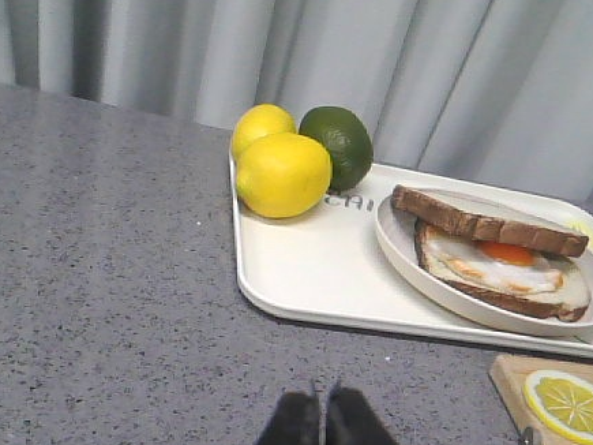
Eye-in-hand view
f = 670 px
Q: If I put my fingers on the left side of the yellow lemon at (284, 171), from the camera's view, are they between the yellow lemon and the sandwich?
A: No.
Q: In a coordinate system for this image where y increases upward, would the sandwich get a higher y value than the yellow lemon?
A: No.
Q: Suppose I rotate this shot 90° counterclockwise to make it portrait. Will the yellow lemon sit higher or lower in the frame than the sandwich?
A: Lower.
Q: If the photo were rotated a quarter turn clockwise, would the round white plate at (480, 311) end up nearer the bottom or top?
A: Bottom.
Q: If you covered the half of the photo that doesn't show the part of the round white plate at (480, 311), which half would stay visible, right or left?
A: Right.
